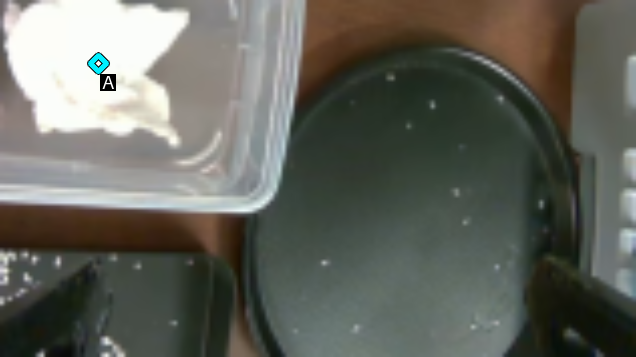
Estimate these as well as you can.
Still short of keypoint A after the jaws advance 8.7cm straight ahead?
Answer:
Yes.
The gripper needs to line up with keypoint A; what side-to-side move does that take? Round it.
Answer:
Left by 14cm.
